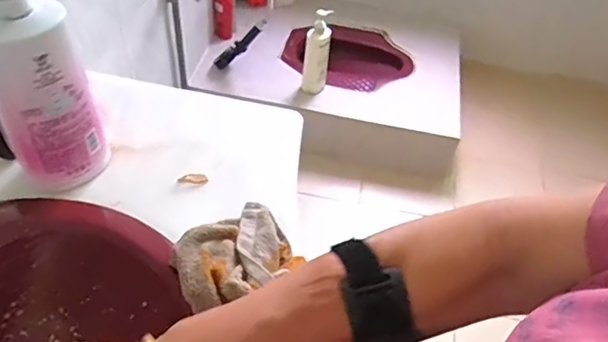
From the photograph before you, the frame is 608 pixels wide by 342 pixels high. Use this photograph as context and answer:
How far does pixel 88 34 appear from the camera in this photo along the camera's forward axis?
1.101 metres

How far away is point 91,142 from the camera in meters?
0.610

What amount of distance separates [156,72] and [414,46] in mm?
999

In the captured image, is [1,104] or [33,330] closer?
[1,104]

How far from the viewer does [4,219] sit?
58.3 centimetres

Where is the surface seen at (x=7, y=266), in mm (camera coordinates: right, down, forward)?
(-314, 101, 566)

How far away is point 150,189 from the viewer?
0.631 meters

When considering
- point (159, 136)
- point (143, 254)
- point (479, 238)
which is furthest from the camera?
point (159, 136)

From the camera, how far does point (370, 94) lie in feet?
5.898

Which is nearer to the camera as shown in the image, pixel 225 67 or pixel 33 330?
pixel 33 330

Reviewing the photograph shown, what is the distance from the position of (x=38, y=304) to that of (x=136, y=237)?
14.1 cm

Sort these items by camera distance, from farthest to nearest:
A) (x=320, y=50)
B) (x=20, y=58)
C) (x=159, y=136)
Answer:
1. (x=320, y=50)
2. (x=159, y=136)
3. (x=20, y=58)

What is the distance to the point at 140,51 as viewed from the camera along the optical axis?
133.9cm

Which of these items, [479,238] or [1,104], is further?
[1,104]

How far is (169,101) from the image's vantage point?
751mm

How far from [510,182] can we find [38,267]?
1.551 meters

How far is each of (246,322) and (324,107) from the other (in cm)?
146.6

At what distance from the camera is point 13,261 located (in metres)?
0.566

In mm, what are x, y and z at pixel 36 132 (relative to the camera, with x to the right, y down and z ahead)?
(-273, -40, 546)

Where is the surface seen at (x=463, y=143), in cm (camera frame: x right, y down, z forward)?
(53.7, -9.3, 175.8)

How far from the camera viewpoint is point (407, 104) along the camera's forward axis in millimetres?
1768

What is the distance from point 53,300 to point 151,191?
0.517 ft
